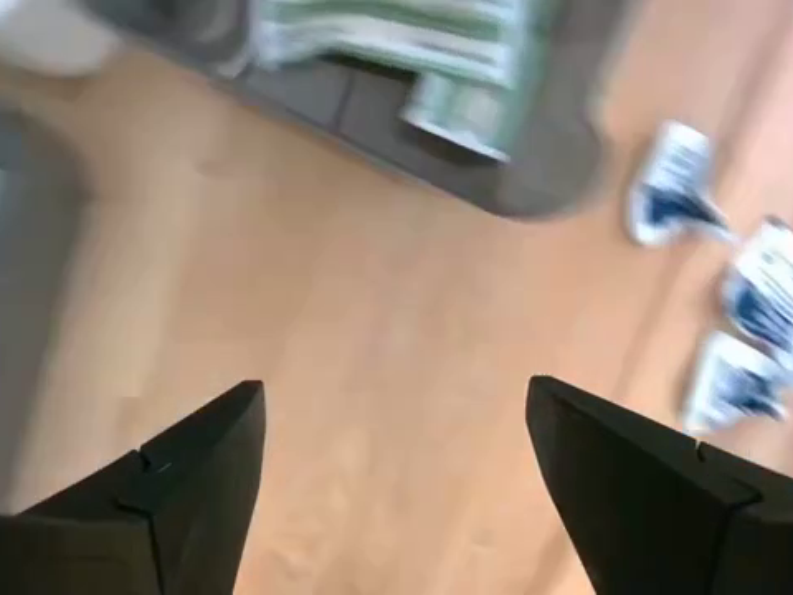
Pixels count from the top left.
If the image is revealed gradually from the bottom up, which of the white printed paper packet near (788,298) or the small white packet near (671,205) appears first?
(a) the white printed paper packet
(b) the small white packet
a
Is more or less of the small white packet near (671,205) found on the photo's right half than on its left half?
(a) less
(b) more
b
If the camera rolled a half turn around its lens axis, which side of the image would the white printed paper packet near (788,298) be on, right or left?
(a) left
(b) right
a
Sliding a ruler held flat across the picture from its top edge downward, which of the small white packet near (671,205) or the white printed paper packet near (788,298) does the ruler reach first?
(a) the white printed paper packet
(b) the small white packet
b
